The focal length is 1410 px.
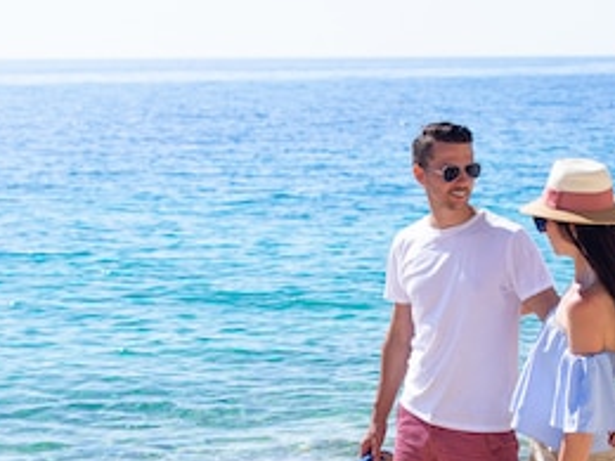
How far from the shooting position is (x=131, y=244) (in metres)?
22.8

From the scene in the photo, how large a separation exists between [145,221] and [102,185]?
8.36 meters

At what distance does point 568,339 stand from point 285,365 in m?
8.32

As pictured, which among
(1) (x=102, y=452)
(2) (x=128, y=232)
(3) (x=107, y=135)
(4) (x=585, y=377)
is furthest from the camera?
(3) (x=107, y=135)

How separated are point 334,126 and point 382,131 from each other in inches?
152

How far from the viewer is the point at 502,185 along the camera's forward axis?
3400 centimetres

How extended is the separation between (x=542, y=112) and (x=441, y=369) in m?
72.3

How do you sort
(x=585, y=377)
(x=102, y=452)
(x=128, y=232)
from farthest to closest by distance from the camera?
(x=128, y=232)
(x=102, y=452)
(x=585, y=377)

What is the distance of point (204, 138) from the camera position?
180 ft

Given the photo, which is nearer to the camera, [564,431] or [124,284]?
[564,431]

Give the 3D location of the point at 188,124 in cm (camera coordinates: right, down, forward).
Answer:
(-566, -502, 6741)

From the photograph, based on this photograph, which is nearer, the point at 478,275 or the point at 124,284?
the point at 478,275

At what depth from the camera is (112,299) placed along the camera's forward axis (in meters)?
16.9

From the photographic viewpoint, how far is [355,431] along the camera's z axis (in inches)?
395

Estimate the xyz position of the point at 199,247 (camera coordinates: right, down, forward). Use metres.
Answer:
(-1.69, 0.26, 22.18)

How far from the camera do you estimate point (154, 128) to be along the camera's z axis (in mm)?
63412

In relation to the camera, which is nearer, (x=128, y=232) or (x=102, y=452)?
(x=102, y=452)

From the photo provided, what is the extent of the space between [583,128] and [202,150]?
63.1 ft

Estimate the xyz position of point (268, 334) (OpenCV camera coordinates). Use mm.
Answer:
(-397, 1059, 14290)

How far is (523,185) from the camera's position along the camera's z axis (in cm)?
3400

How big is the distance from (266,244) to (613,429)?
1790 centimetres

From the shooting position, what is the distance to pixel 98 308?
16177 mm

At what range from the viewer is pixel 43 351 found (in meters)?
13.6
